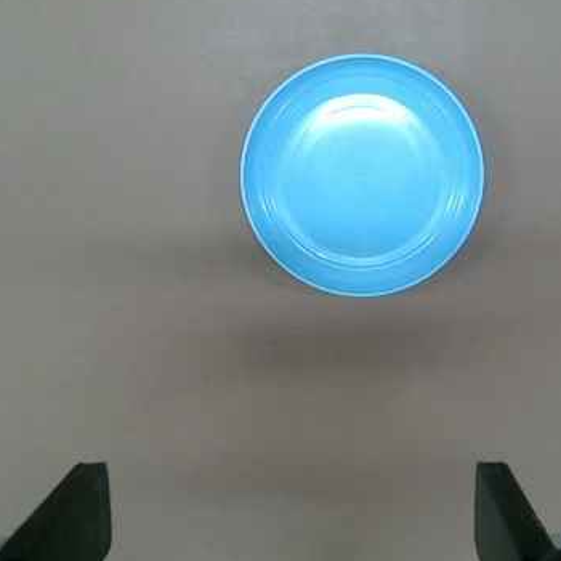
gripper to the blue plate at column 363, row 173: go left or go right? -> right
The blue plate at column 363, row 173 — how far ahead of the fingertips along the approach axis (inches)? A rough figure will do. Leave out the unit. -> 15
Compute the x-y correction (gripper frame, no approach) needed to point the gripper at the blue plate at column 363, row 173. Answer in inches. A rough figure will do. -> right 1 and up 3
